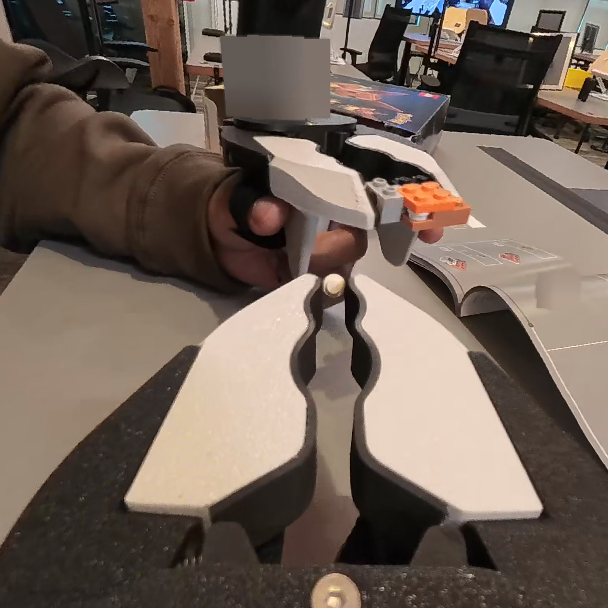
Q: Which is nearer in depth, the point at 358,482 or the point at 25,327?
A: point at 358,482
Q: Let me check the distance from the point at 10,420 to the point at 82,108. (in millimeters) Just the number.
A: 239
Q: is the point at 146,204 nearer to camera compared to the point at 17,497
True or false?
A: False.
Q: How do the point at 82,108 and the point at 10,420 compare, which is closer to the camera?
A: point at 10,420
Q: Does the point at 325,458 lie beyond 90 millimeters of the camera? True or false?
A: True.
